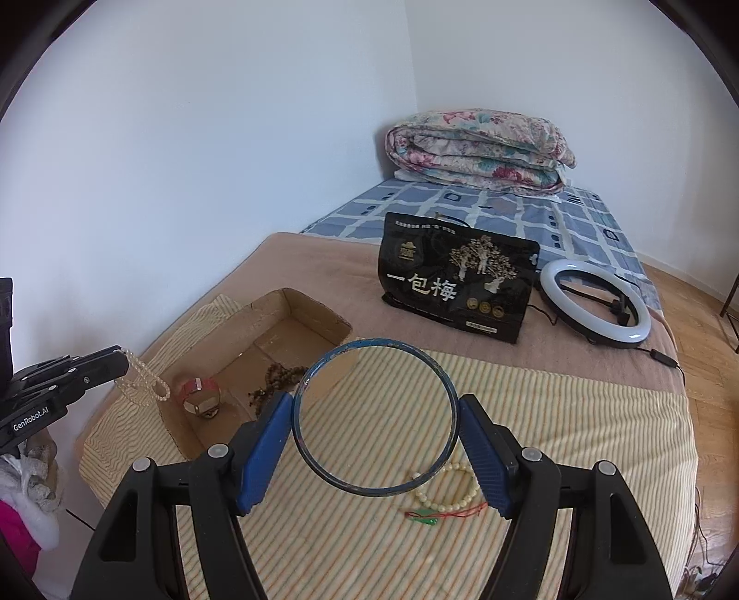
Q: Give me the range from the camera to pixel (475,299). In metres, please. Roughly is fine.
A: 0.38
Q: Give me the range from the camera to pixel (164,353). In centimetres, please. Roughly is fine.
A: 43
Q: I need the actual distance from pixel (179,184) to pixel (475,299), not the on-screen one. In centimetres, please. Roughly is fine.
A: 59
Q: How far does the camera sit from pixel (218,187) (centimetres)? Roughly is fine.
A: 52
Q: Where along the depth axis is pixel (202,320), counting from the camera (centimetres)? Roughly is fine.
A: 49
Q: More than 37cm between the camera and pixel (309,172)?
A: yes
